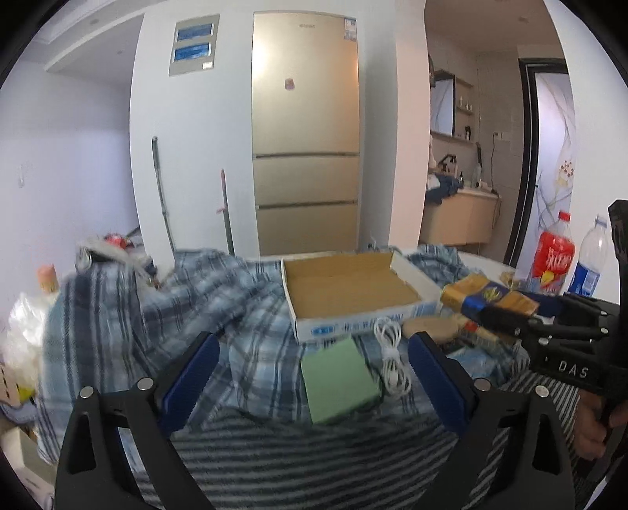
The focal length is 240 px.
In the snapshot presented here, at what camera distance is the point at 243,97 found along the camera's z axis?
1262mm

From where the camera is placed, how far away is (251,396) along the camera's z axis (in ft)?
0.757

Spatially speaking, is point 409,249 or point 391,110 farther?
point 391,110

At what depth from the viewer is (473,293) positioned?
0.178 metres

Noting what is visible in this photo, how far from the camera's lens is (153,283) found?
0.371 meters

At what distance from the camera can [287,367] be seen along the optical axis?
0.270 m

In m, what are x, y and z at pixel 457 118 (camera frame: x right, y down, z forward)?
(1.261, -1.285, 1.545)

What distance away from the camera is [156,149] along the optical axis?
4.144 feet

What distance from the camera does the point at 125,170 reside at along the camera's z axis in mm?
2508

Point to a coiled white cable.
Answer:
(391, 357)

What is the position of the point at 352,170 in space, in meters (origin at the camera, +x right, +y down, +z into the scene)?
(0.192, -0.476, 1.138)

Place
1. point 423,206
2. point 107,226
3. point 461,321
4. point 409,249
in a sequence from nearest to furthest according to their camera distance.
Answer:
point 461,321, point 409,249, point 423,206, point 107,226

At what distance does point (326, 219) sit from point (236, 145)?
0.825 metres

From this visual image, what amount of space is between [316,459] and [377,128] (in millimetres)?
1655

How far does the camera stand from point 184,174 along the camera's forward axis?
1.403m

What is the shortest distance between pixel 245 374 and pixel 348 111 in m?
1.177

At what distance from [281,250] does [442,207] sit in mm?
1065

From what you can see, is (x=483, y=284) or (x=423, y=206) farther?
(x=423, y=206)
